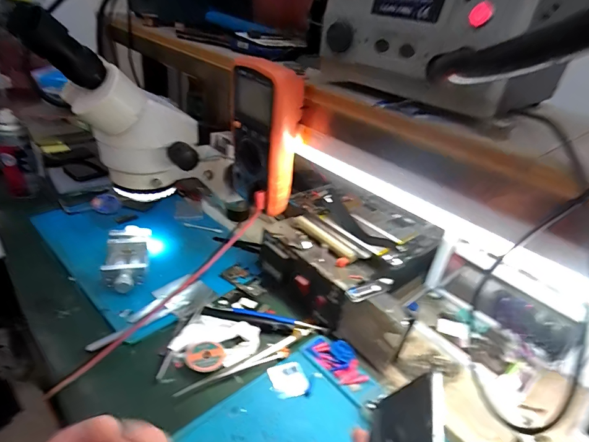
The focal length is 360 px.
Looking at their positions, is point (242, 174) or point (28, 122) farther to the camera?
point (28, 122)

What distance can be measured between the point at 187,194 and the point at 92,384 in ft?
1.452

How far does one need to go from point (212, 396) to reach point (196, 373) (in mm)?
33

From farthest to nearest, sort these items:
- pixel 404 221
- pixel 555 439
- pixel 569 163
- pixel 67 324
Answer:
pixel 404 221 → pixel 67 324 → pixel 555 439 → pixel 569 163

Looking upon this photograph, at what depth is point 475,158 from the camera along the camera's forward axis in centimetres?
28.3

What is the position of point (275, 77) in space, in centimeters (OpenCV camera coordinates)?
(-2.0, -14.9, 37.8)

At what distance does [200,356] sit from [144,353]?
0.219 feet

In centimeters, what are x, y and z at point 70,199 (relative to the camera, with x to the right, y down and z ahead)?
(-42.0, -4.0, 67.9)

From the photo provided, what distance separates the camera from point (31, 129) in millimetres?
877

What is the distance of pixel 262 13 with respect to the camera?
68.1cm

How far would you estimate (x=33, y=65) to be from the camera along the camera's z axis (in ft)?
3.282

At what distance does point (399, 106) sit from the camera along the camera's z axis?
343mm

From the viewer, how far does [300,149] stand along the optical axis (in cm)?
44.4

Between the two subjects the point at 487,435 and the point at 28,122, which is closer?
the point at 487,435

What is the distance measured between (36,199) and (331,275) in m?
0.585

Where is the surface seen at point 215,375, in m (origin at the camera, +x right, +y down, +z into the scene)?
(-0.089, 0.175, 0.410)

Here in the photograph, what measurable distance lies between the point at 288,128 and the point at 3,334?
1161 millimetres

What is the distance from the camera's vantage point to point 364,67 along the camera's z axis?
0.367 metres

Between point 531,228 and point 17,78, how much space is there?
48.02 inches

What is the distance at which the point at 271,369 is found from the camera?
1.403 feet

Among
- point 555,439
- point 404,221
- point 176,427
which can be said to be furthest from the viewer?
point 404,221

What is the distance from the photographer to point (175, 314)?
1.574ft

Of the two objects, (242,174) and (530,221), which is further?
(242,174)
